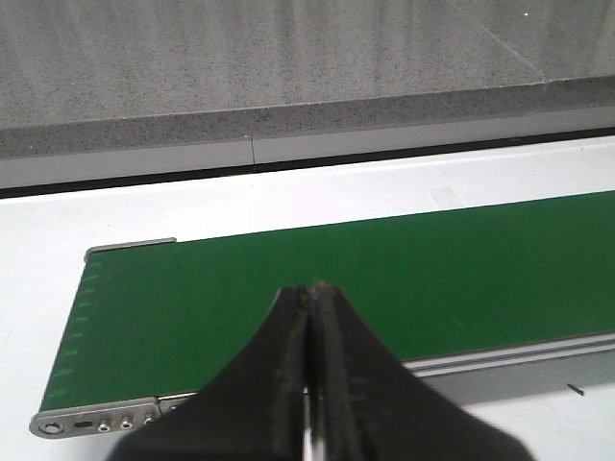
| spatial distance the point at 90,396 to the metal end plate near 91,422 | 1.6 cm |
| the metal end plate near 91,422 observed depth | 30.7 cm |
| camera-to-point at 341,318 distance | 9.4 cm |
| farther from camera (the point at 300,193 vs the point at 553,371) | The point at 300,193 |
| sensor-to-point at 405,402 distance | 6.6 cm |
